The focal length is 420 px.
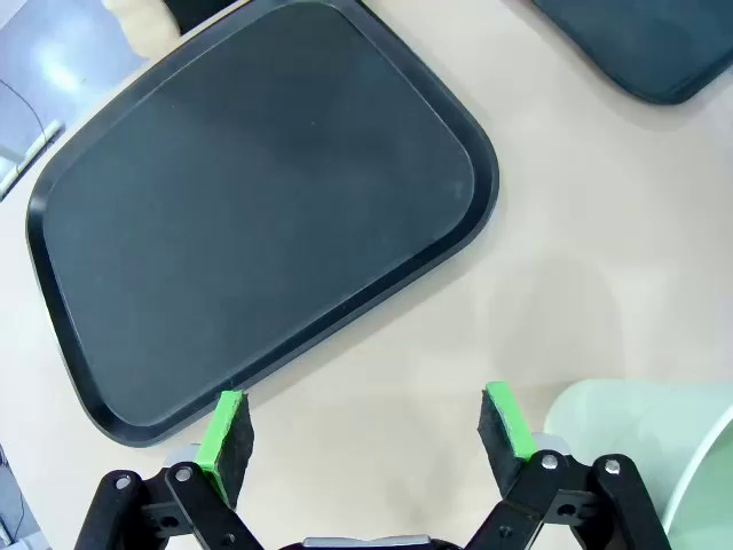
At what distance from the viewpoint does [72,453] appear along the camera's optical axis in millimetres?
268

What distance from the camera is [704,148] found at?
0.795 ft

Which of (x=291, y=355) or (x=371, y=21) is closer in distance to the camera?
(x=291, y=355)

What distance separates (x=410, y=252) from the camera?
255 millimetres

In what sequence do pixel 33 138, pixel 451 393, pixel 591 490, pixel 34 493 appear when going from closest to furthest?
pixel 591 490 < pixel 451 393 < pixel 34 493 < pixel 33 138

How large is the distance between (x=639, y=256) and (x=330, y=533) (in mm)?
281

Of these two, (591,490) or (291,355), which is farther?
(291,355)

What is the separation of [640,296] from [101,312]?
1.284 ft

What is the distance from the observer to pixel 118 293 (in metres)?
0.27

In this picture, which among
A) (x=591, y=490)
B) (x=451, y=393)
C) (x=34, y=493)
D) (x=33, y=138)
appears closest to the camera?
(x=591, y=490)

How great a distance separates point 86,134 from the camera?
0.958 feet

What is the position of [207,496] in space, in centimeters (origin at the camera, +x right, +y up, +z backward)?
(-3.6, -4.9, -8.2)

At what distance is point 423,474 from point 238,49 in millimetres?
343

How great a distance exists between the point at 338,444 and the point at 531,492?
0.18 metres

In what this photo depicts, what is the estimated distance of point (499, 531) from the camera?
7.1cm

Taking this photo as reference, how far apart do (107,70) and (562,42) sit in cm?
184.7

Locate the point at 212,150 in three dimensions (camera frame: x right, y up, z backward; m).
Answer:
(-0.112, 0.097, -0.279)

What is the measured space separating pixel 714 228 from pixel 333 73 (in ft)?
1.03

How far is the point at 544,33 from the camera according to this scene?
10.54 inches

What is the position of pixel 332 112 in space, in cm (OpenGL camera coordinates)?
(-2.2, 11.9, -27.3)

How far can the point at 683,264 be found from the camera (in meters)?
0.24

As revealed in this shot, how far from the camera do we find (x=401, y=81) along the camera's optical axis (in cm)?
27.0

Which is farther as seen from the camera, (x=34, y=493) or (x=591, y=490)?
(x=34, y=493)
